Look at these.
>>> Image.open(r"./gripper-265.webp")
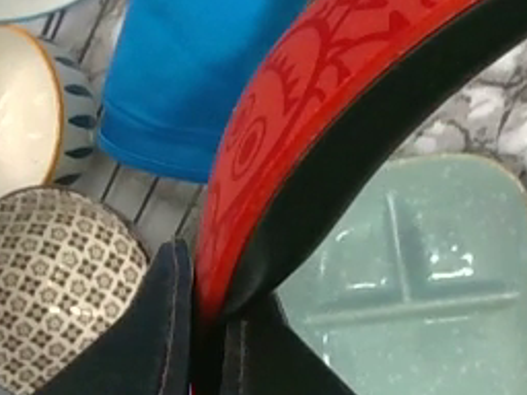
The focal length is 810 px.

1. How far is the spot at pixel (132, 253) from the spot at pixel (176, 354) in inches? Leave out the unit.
12.3
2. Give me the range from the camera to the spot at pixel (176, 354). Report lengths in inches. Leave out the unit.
3.7
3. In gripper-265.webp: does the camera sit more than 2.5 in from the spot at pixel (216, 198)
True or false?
True.
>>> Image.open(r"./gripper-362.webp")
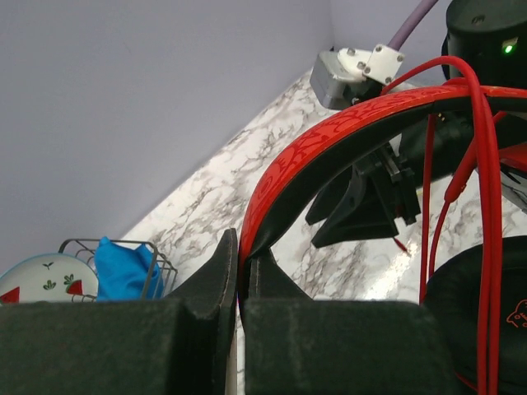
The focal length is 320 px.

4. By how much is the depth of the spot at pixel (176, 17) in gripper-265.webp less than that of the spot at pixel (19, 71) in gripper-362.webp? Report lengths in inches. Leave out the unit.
4.6
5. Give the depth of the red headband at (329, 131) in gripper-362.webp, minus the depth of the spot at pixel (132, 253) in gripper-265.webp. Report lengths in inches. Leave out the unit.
-11.4
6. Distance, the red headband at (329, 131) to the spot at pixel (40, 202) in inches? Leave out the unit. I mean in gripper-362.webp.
25.5
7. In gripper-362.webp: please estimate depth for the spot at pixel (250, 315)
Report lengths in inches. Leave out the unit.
1.3
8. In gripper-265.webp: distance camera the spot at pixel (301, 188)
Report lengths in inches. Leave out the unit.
4.2
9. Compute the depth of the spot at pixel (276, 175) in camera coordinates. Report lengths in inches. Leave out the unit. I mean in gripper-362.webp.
4.5
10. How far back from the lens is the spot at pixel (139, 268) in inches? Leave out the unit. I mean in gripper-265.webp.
15.8
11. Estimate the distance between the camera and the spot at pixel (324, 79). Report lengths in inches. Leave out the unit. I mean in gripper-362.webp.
8.4
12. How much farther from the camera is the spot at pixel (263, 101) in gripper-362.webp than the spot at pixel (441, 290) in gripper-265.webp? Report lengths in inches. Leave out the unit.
18.6
